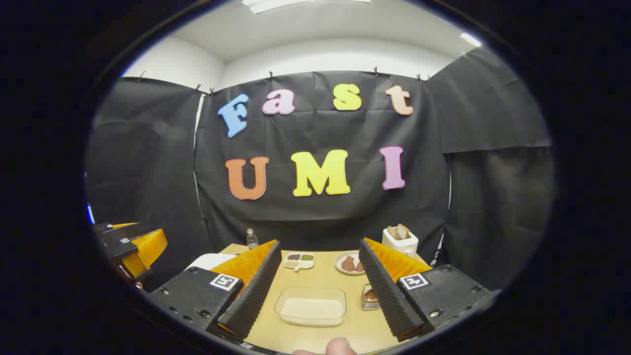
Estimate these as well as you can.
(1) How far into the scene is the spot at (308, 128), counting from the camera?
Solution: 1004 millimeters or so.
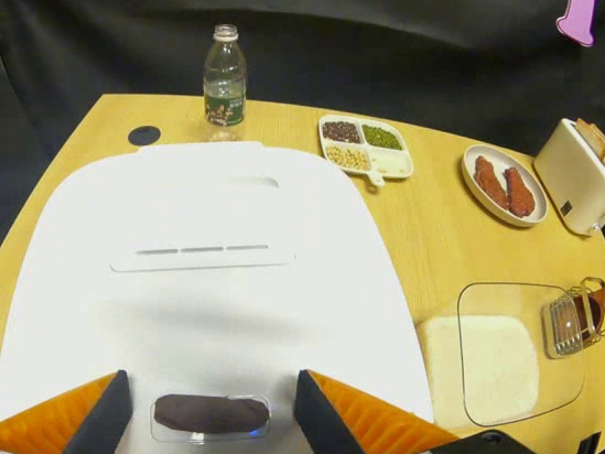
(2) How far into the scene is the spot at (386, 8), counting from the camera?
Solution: 550 millimeters or so.
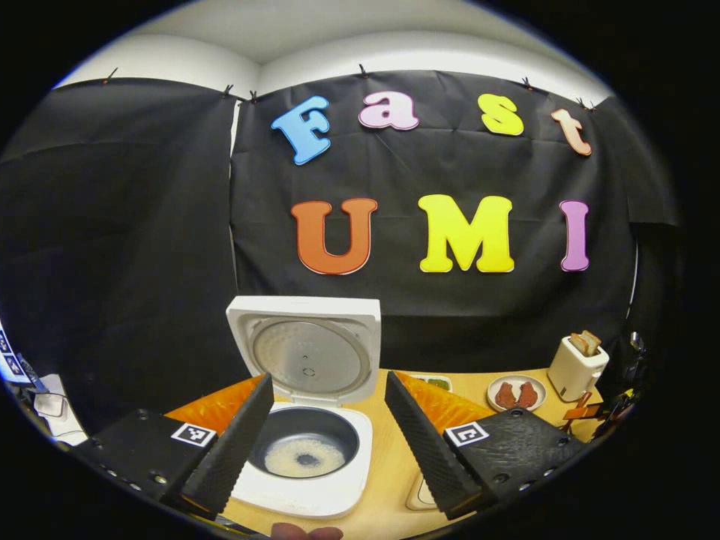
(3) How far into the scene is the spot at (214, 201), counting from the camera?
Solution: 745 millimeters or so.
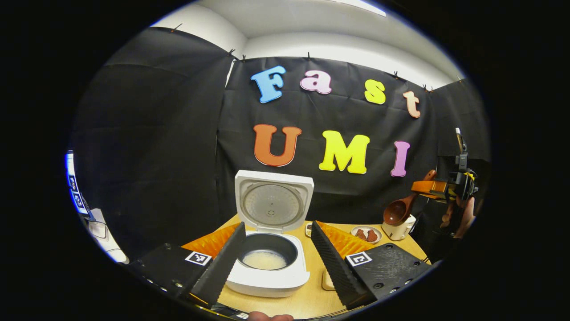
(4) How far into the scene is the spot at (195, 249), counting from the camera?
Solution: 72 millimeters or so.
